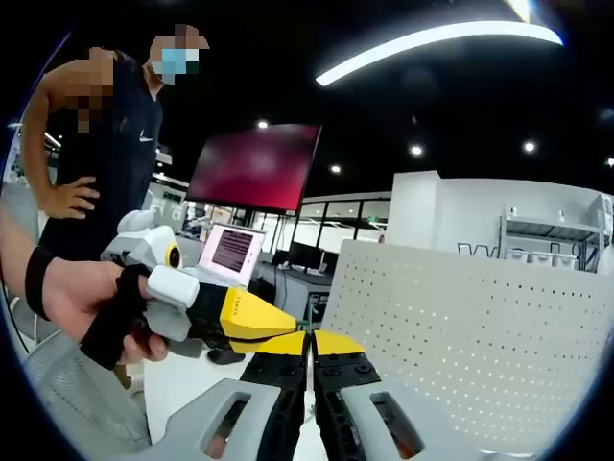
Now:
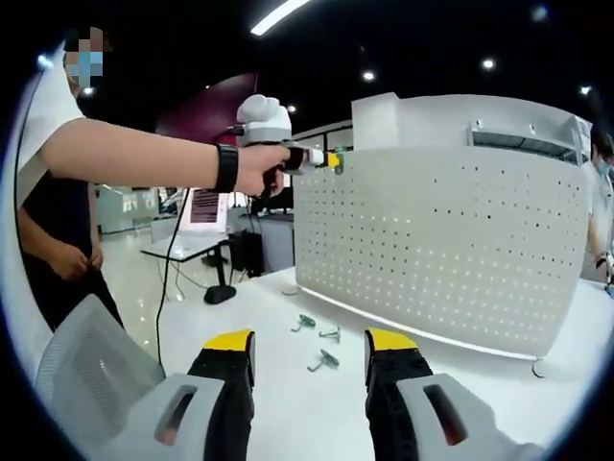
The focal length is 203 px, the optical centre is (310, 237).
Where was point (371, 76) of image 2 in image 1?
[419, 151]
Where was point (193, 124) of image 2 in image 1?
[240, 159]
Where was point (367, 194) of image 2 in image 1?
[419, 299]
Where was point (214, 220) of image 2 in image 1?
[238, 269]
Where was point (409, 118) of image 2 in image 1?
[447, 199]
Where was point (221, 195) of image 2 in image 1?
[252, 244]
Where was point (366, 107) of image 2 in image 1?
[407, 181]
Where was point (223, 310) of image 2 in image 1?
[226, 374]
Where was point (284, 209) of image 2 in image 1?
[305, 268]
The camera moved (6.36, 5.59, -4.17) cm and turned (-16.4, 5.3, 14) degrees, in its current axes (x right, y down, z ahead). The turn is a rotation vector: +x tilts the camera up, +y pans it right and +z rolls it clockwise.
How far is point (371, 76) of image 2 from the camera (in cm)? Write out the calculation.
Match in image 1: (419, 151)
Lens distortion: too large to triangulate
Depth by eye ≈ 183.9 cm
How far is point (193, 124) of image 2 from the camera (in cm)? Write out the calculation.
Match in image 1: (240, 159)
Lens distortion: too large to triangulate
Depth by eye ≈ 62.7 cm
